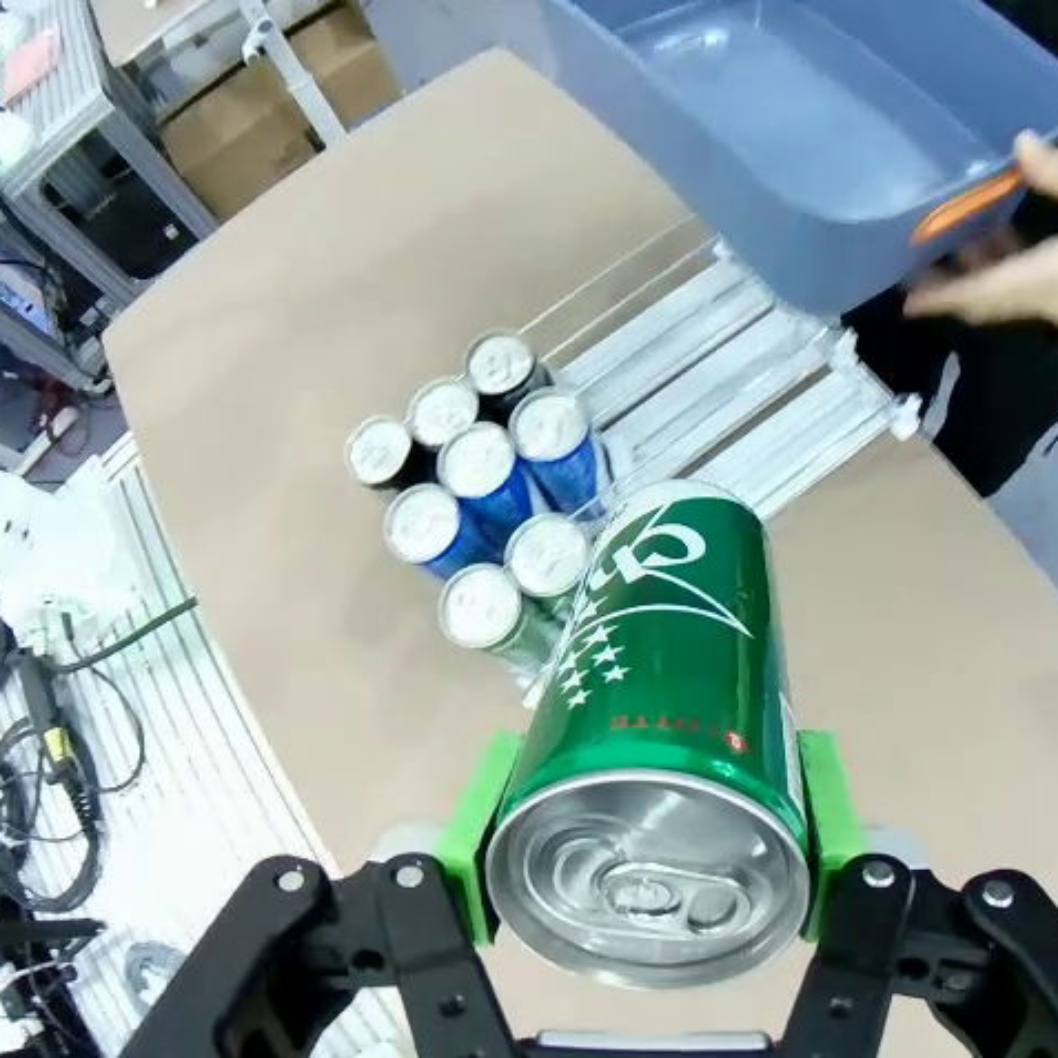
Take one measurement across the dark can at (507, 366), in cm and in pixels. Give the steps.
Real size ≈ 4.8 cm
Edge pixels: (479, 394), (529, 346)
Size in pixels = √((529 - 479)² + (394 - 346)²) = 69 px
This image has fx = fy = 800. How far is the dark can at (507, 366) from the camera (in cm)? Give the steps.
Distance from the camera = focal length × real size / size in pixels = 800 × 4.8 / 69 = 55.7 cm
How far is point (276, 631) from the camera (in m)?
0.650
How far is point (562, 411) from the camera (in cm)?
51.3
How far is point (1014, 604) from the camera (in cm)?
57.6
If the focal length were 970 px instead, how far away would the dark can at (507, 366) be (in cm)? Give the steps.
Distance from the camera = focal length × real size / size in pixels = 970 × 4.8 / 69 = 67.5 cm
